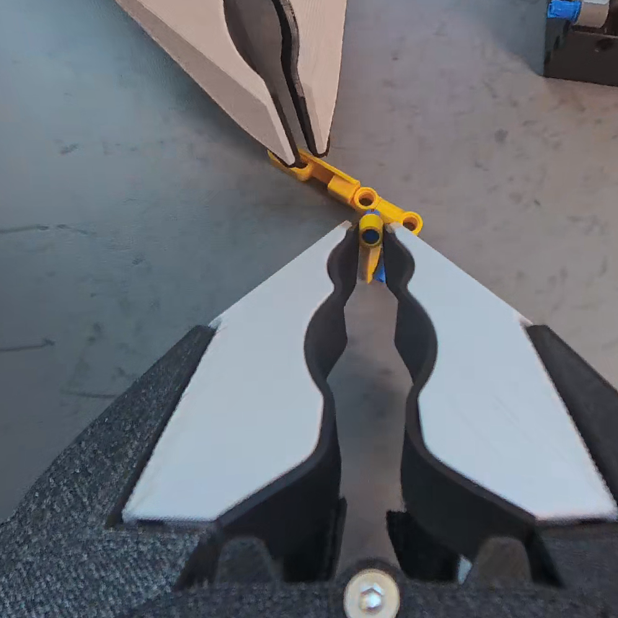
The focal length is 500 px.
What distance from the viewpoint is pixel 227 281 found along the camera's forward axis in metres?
0.164

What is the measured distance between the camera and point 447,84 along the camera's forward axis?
164mm

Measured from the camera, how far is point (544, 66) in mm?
158

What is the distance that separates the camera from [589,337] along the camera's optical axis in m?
0.149

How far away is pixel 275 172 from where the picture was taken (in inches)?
6.56

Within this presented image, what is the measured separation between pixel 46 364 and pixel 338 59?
4.94 inches

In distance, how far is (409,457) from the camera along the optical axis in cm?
7.5

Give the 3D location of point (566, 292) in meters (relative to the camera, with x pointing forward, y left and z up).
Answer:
(0.152, -0.085, 0.006)

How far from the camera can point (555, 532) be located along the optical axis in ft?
0.197

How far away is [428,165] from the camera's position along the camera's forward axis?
0.530 ft

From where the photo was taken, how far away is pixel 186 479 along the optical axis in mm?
72

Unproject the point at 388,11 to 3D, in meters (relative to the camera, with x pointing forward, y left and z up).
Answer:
(0.169, -0.030, 0.107)

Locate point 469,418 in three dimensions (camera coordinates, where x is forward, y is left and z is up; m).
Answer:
(0.075, -0.025, -0.016)
